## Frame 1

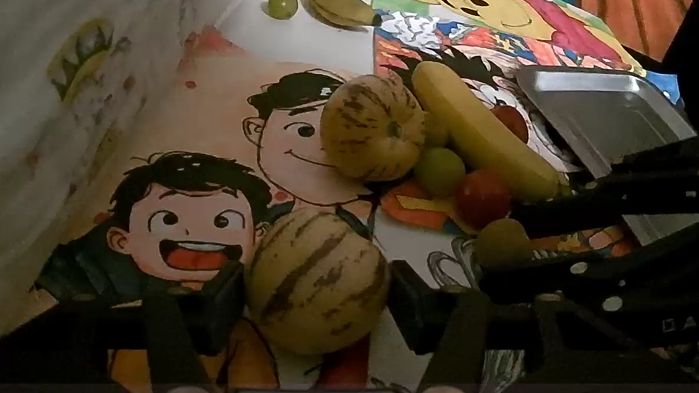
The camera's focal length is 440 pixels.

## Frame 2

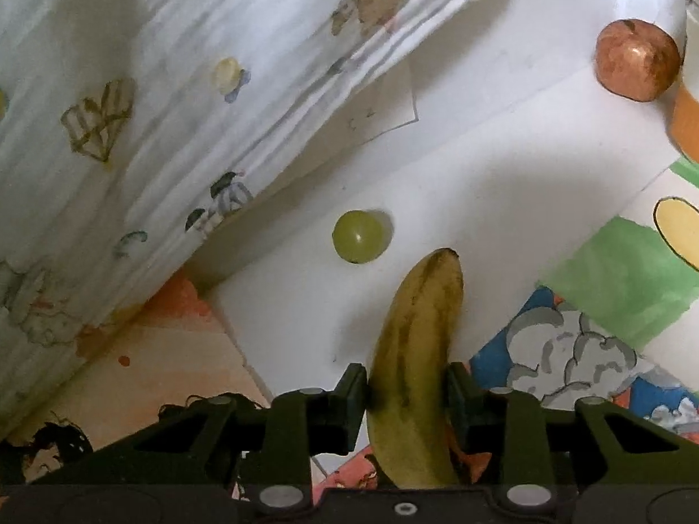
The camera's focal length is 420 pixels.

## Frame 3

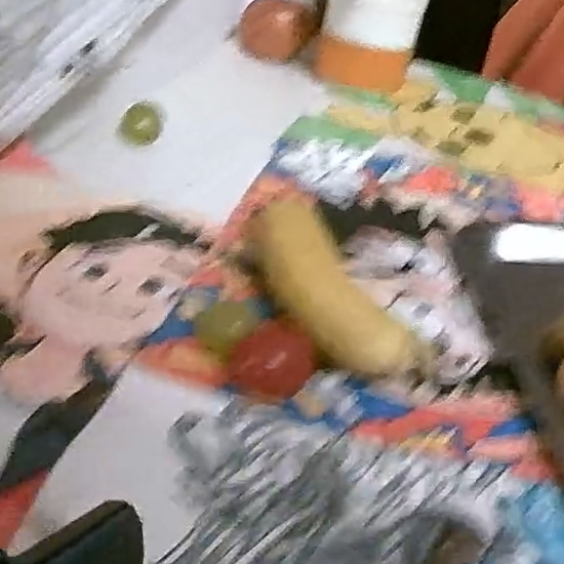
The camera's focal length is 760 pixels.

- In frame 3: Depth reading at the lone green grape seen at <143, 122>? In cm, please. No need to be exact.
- I'd estimate 44 centimetres.
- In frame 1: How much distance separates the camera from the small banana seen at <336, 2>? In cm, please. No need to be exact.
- Somewhere near 35 centimetres.
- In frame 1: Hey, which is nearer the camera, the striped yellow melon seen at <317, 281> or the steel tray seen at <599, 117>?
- The striped yellow melon, I think.
